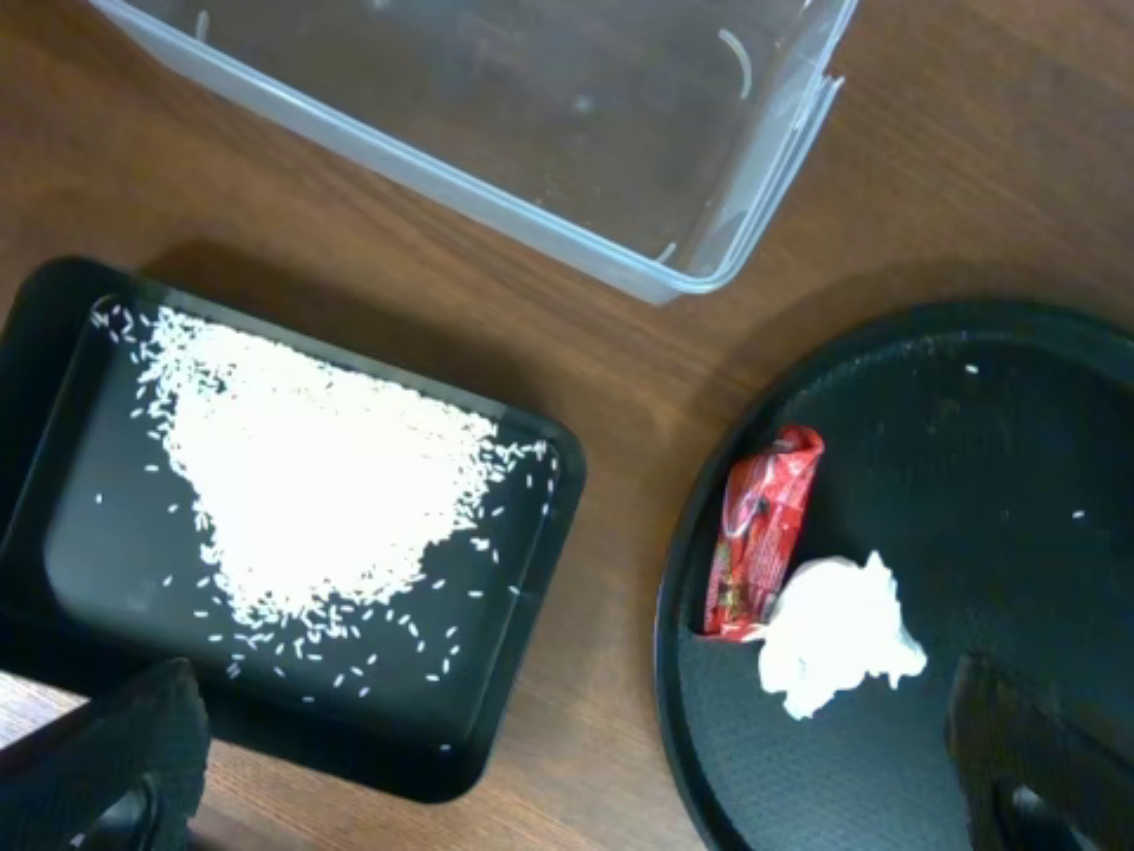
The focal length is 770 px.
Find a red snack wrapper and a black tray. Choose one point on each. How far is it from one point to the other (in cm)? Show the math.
Red snack wrapper: at (757, 533), depth ≈ 37.4 cm
Black tray: at (38, 599), depth ≈ 37.2 cm
Difference in the image plane ≈ 35.2 cm
Depth difference = 37.4 - 37.2 = 0.2 cm
Total distance = √(difference in the image plane² + depth difference²) = √(35.2² + 0.2²) = 35.2 cm
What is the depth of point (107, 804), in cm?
7.7
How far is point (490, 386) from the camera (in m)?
0.40
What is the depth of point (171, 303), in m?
0.38
